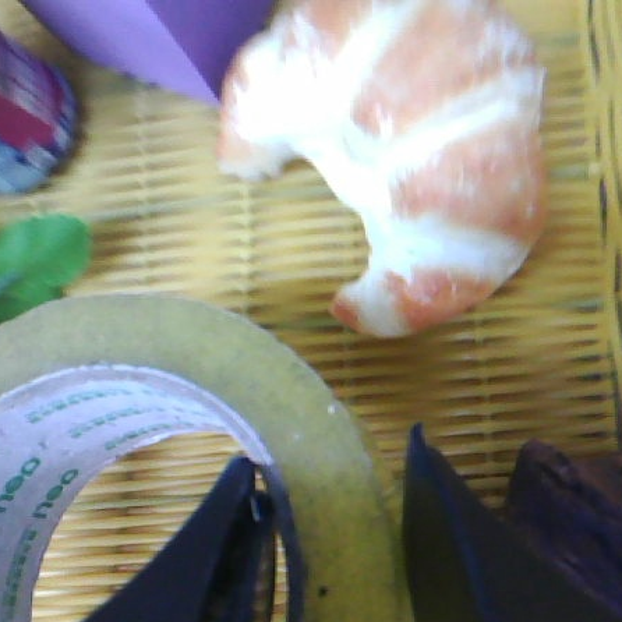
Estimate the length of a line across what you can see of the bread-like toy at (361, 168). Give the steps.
Actual size ≈ 9.4 cm
Edge pixels: (222, 168), (544, 168)
Size in pixels = 544 − 222 = 322 px
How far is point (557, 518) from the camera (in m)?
0.16
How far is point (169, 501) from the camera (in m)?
0.21
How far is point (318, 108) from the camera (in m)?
0.19
